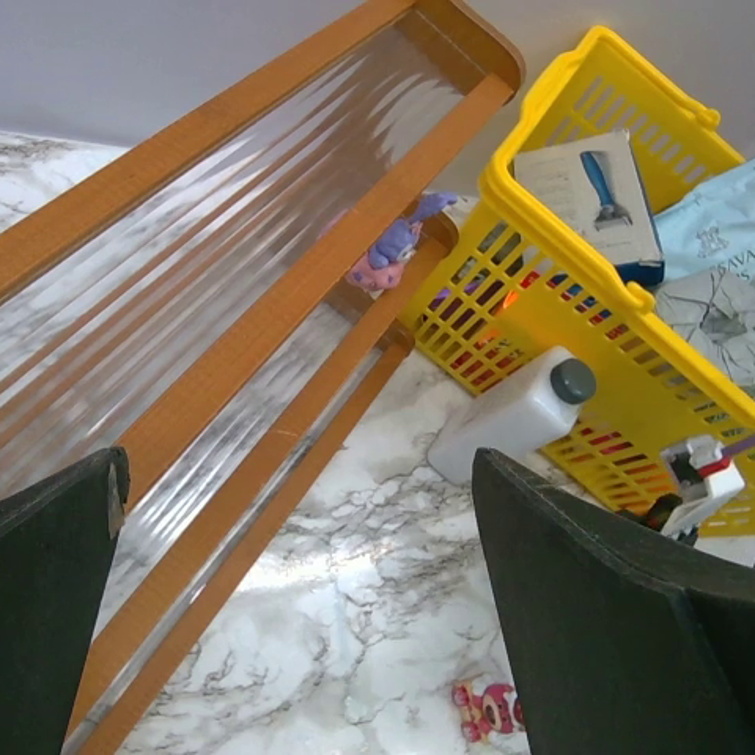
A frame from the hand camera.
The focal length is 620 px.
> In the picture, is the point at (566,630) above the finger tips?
nope
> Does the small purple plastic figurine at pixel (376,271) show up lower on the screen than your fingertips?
nope
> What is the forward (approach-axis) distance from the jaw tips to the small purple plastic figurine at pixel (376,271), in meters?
0.262
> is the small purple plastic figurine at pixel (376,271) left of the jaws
nope
